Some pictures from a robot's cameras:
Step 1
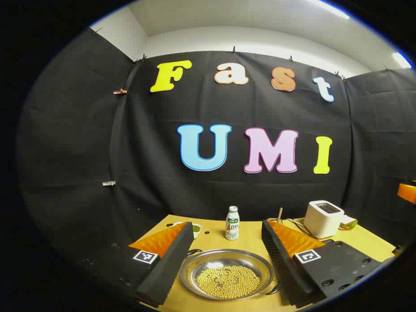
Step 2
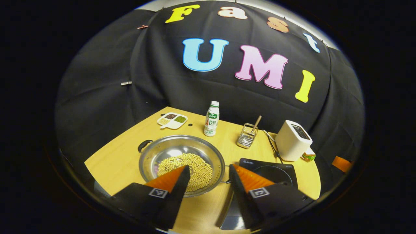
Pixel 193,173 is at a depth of 0.318 meters.
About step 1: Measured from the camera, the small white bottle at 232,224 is 0.568 meters away.
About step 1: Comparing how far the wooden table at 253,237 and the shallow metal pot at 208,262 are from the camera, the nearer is the shallow metal pot.
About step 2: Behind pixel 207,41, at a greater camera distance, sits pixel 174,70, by 0.143 meters.
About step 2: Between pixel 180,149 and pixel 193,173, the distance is 0.126 meters.
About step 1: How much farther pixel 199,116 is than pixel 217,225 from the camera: 0.167 meters.
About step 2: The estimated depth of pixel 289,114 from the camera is 0.669 meters.
